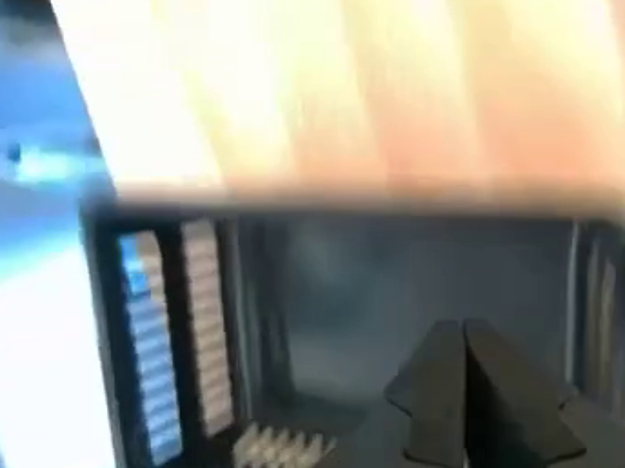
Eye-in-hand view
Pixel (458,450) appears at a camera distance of 5.9 cm.
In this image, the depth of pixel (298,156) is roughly 21.1 cm.
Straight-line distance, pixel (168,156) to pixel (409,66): 9.9 cm.
